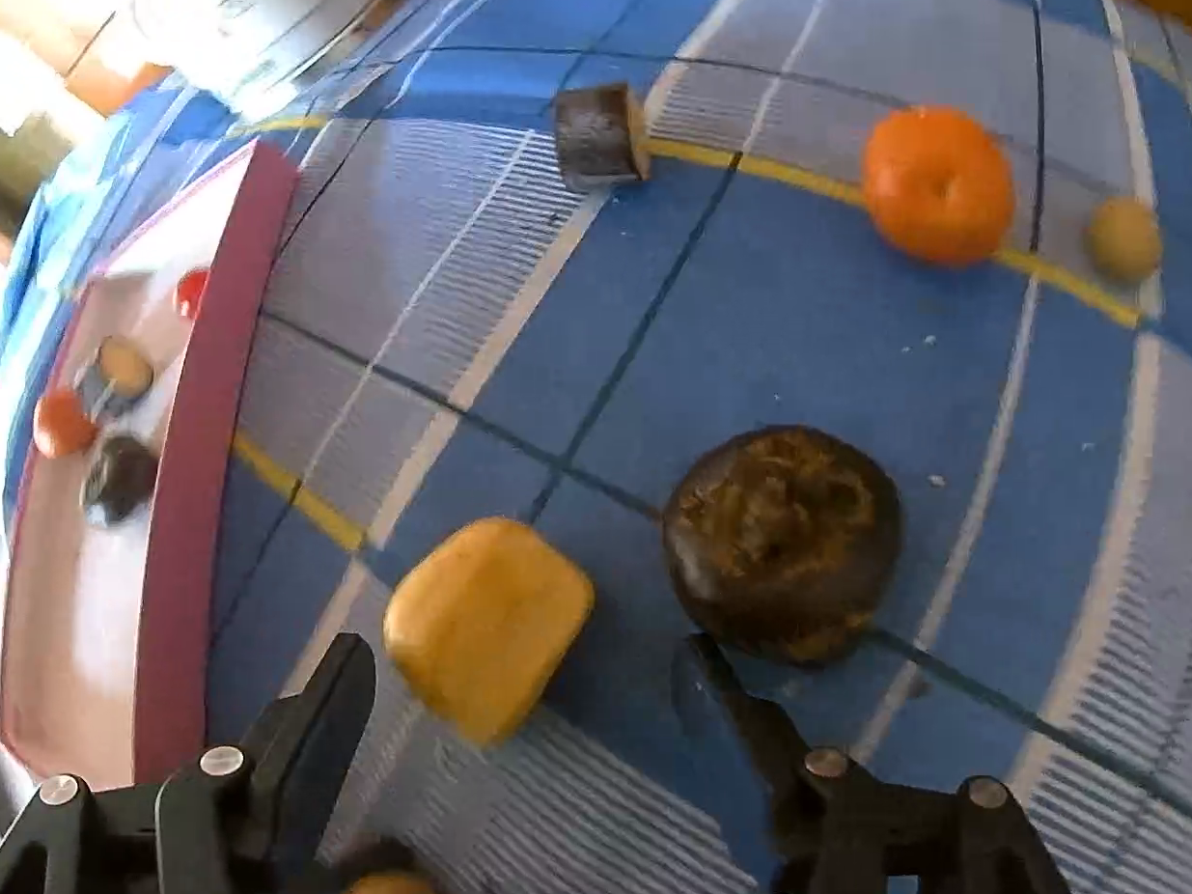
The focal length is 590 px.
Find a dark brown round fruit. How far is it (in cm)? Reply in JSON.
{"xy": [784, 526], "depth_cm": 10.1}
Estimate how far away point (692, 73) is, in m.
0.170
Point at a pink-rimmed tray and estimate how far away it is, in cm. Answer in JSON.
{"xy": [102, 661], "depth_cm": 21.2}
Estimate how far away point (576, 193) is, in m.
0.176
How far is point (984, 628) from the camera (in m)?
0.096
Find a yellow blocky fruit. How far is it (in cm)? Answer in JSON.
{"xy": [488, 613], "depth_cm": 10.9}
